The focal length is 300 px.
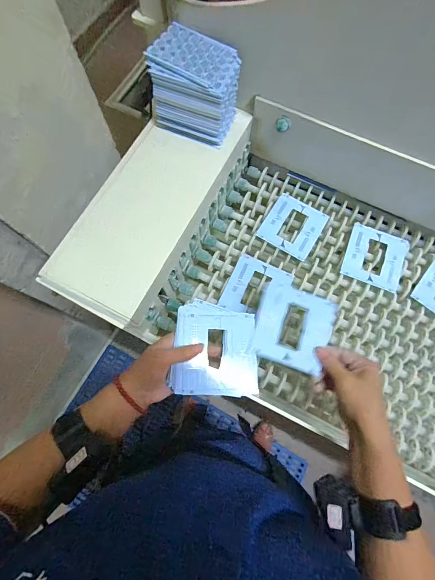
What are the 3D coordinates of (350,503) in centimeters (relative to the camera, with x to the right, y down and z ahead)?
(15.5, 24.9, 34.6)

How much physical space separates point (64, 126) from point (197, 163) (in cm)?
36.7

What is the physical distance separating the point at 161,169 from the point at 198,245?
0.142 meters

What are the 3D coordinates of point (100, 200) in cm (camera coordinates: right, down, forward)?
(-18.1, -13.8, 46.0)

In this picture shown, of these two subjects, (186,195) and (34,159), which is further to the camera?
(34,159)

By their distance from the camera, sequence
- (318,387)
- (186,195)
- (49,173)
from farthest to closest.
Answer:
(49,173), (186,195), (318,387)

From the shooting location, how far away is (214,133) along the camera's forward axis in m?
0.466

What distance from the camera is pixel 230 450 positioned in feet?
1.390

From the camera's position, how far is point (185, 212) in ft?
1.493

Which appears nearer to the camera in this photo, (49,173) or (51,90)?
(51,90)

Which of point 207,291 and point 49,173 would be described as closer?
point 207,291

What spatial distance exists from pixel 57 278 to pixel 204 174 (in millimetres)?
274

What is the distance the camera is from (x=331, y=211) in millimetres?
580

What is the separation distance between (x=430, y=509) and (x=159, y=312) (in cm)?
150.5

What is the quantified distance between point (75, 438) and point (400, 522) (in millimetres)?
377

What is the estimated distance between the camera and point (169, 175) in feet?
1.568

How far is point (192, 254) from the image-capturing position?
0.547 meters

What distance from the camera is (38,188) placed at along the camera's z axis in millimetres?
656

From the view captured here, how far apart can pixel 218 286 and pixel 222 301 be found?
4.5cm

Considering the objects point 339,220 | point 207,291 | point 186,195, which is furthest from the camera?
point 339,220

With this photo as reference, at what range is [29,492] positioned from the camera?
330mm

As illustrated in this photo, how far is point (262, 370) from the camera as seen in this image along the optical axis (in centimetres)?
49.3

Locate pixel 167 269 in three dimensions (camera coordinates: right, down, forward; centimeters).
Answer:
(-7.7, -3.2, 45.7)
